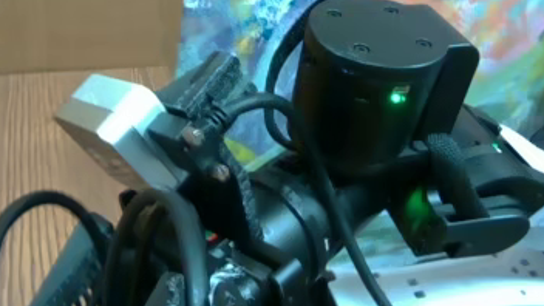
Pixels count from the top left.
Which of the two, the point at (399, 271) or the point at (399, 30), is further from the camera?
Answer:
The point at (399, 271)
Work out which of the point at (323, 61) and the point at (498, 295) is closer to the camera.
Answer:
The point at (323, 61)
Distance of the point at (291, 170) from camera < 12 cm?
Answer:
No
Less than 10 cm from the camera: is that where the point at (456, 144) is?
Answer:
No
